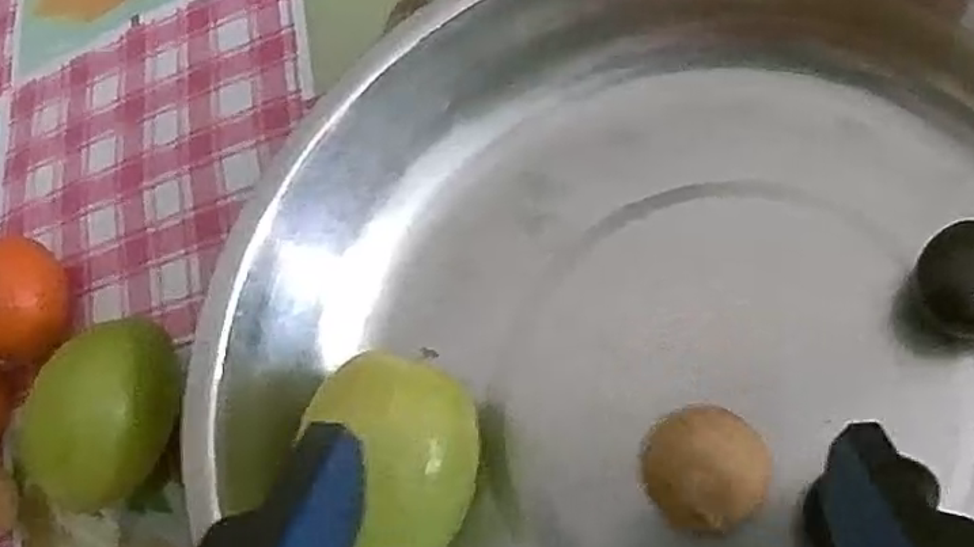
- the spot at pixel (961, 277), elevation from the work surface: 1.8 centimeters.
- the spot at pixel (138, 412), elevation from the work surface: 2.3 centimeters.
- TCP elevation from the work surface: 5.6 centimeters.
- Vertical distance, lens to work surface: 18.9 centimeters.
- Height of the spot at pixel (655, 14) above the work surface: 1.6 centimeters.
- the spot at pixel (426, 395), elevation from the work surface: 3.2 centimeters.
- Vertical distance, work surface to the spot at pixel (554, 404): 0.0 centimeters.
